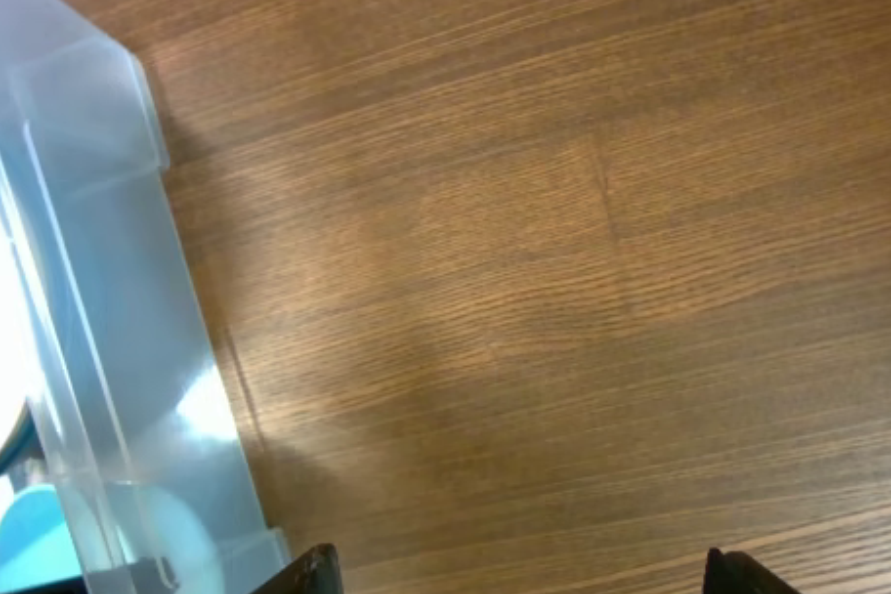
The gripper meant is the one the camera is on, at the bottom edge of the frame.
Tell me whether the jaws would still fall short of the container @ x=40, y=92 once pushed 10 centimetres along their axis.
Yes
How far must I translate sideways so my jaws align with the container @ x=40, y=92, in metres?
Estimate: 0.20 metres to the left.
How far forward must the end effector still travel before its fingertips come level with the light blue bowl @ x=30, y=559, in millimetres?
147 millimetres or so.
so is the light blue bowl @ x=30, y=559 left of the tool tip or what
Yes
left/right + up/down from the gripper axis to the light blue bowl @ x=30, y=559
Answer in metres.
Go 0.23 metres to the left and 0.14 metres down.
